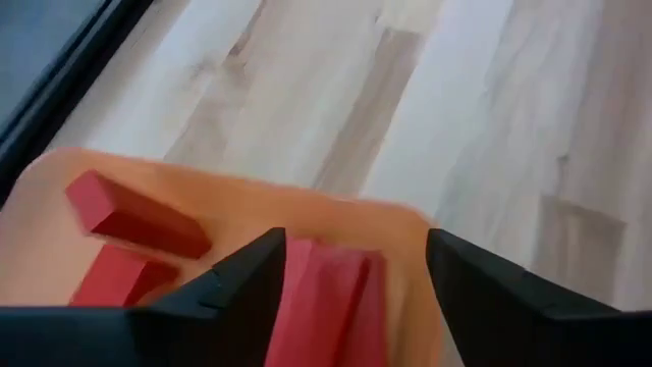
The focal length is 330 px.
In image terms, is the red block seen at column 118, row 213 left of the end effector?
yes
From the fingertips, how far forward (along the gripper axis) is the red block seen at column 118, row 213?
about 2.0cm
